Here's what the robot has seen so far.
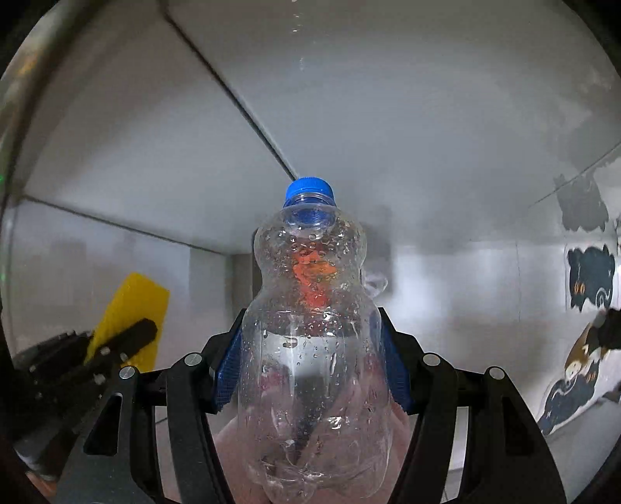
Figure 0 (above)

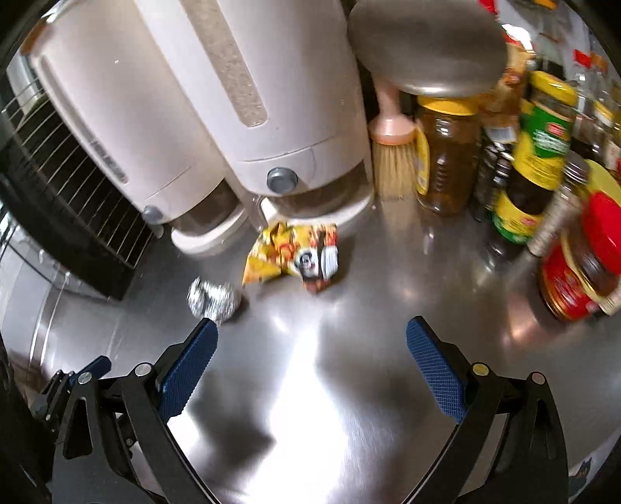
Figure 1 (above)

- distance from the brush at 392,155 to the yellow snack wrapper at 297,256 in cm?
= 14.3
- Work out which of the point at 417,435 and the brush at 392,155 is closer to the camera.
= point at 417,435
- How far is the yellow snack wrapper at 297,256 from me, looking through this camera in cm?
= 21.8
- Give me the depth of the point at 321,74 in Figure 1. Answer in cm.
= 13.2
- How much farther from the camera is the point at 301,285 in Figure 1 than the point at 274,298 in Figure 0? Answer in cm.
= 14.5
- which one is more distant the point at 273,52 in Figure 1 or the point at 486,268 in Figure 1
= point at 486,268 in Figure 1
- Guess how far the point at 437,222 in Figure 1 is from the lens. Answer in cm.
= 23.7
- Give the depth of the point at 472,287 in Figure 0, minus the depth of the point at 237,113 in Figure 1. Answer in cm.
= 45.5
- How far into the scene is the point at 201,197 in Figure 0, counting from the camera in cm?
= 27.2
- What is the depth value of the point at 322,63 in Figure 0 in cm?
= 9.3
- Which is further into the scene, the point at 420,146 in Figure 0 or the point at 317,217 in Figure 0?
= point at 420,146 in Figure 0
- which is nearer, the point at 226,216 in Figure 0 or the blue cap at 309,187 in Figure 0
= blue cap at 309,187 in Figure 0
